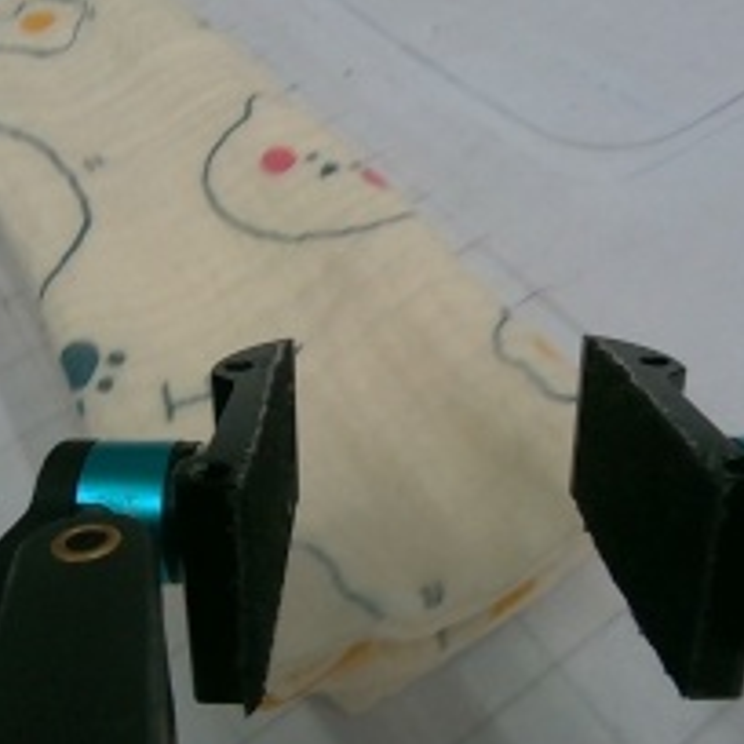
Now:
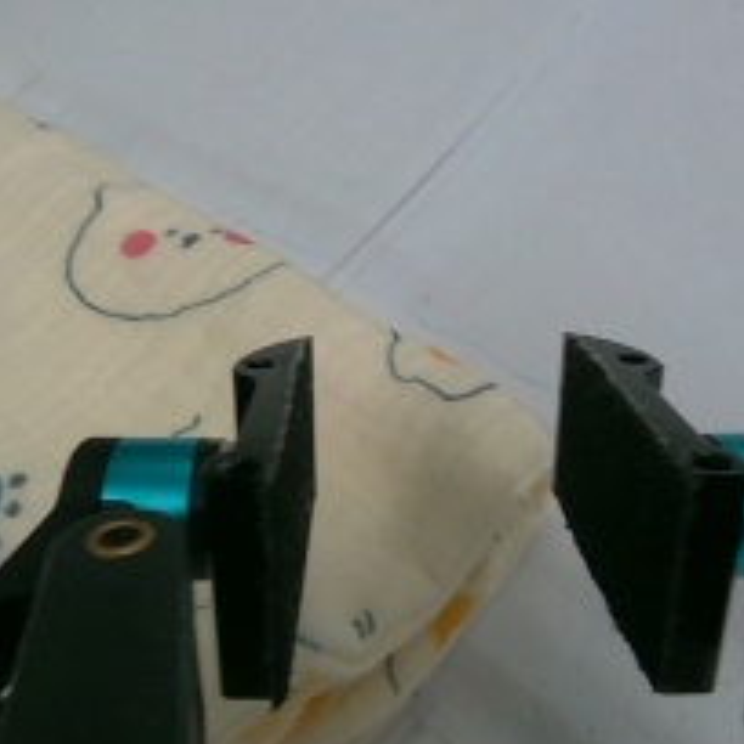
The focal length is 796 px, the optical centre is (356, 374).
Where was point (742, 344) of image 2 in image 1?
out of view
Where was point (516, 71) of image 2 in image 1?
out of view
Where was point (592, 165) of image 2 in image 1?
out of view
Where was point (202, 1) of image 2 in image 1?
out of view
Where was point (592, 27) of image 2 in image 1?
out of view
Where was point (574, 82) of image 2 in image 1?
out of view
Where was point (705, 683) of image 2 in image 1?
on the gripper
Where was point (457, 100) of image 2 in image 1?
out of view
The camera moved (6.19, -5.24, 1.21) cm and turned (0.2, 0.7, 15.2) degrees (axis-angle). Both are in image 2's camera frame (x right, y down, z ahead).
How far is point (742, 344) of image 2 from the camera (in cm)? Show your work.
In image 1: out of view, so can't triangulate
Estimated depth ≈ 14.2 cm
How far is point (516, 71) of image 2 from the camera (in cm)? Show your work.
In image 1: out of view, so can't triangulate
Estimated depth ≈ 19.4 cm
